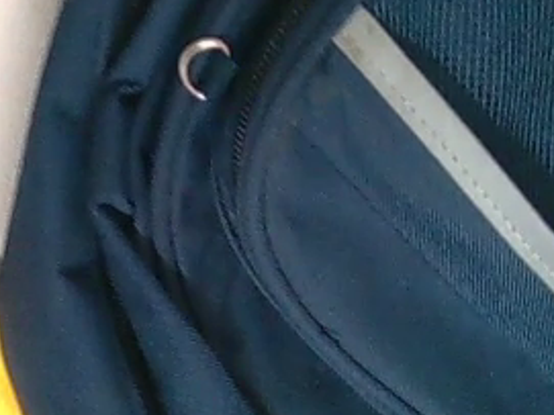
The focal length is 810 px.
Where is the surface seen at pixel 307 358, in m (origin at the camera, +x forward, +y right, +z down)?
(0.203, 0.007, 0.038)

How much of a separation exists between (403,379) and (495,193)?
2.01 inches

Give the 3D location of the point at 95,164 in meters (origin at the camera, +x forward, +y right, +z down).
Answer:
(0.179, -0.041, -0.010)

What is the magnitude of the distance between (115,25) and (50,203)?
0.043m

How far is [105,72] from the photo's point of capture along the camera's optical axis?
181 mm

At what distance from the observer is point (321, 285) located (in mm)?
191

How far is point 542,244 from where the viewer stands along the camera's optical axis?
0.204m

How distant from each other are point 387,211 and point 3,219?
10.6 cm

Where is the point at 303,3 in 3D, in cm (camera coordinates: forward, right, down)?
(17.1, 0.5, -4.2)

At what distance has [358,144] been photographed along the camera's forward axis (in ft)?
0.588

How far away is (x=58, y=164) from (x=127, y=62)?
28mm

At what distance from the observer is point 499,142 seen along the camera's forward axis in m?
0.193

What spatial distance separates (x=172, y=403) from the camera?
19.0cm

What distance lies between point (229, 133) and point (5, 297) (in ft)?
0.234

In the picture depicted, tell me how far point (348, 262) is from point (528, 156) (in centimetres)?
4.8

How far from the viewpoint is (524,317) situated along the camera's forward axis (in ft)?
0.704

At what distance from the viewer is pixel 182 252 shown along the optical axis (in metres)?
0.188

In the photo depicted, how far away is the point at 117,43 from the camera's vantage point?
181 mm
